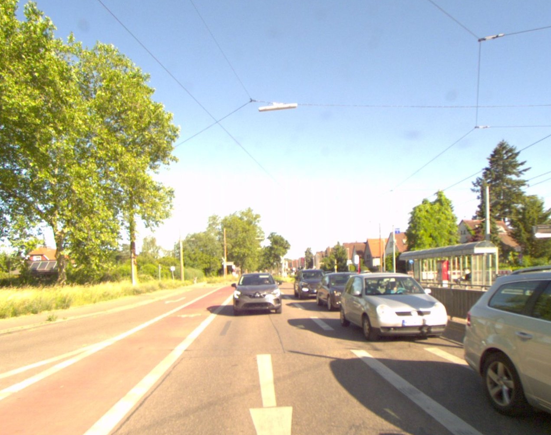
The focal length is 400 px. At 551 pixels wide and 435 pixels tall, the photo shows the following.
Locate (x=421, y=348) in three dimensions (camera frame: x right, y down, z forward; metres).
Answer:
(3.04, 2.74, 8.14)

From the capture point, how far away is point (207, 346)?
28.9 ft

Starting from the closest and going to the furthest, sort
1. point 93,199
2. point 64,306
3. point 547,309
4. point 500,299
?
1. point 547,309
2. point 500,299
3. point 64,306
4. point 93,199

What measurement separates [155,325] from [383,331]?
8.25 metres

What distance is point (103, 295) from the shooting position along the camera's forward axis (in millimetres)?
22087

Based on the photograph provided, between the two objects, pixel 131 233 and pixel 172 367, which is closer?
pixel 172 367

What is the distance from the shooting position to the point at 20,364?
7.55 metres

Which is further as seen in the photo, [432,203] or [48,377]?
[432,203]

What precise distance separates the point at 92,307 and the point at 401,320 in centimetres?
1695

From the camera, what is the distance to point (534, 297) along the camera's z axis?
402cm

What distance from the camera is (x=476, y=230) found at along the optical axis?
63.7 m

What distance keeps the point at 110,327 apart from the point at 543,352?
41.9 ft

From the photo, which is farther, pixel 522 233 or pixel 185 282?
pixel 522 233

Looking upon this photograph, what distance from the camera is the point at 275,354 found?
26.1 ft

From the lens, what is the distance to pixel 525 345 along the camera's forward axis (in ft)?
12.1

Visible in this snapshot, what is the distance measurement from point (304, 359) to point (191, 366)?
2.19 metres

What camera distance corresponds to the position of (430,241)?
59007mm

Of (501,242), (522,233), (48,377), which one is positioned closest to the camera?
(48,377)

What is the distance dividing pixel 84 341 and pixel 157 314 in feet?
22.0

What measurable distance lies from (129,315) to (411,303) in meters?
13.1

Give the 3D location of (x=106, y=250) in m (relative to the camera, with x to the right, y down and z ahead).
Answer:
(-10.53, 2.06, 23.94)

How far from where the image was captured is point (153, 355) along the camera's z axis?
7.96m

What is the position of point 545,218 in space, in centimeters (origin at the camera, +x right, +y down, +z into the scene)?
(4230, 61, 6588)
